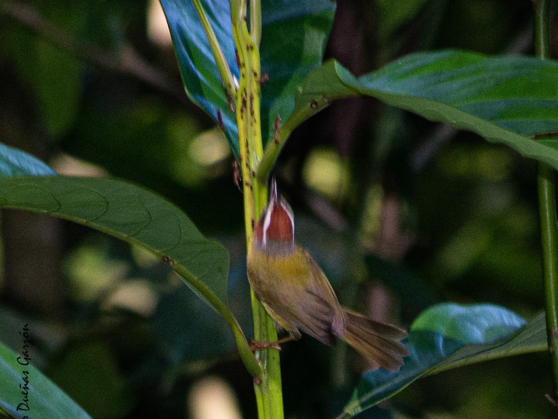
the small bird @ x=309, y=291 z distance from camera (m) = 0.556
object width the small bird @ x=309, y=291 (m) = 0.046
